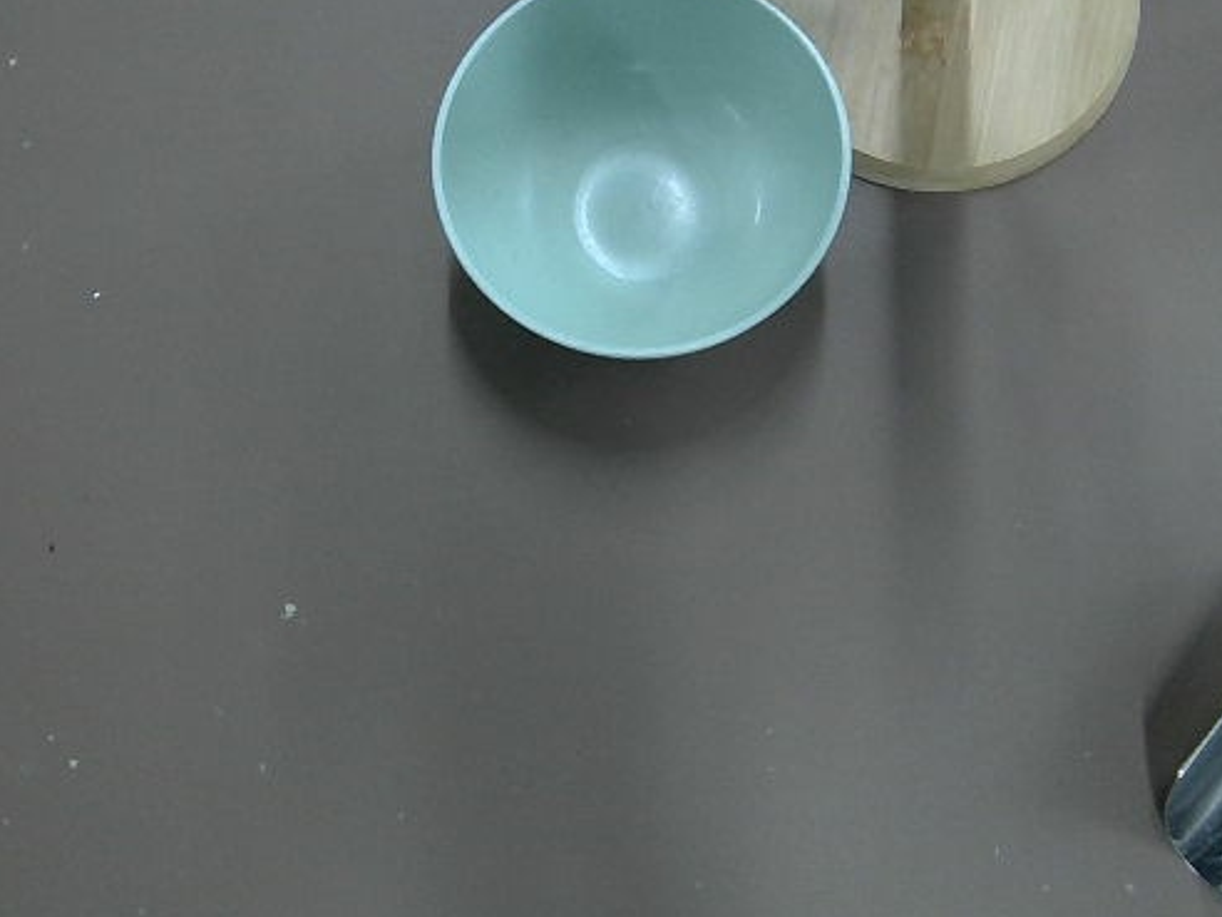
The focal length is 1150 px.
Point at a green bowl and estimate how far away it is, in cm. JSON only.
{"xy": [642, 130], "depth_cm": 41.9}
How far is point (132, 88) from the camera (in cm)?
44.0
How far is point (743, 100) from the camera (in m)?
0.403
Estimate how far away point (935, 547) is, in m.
0.397
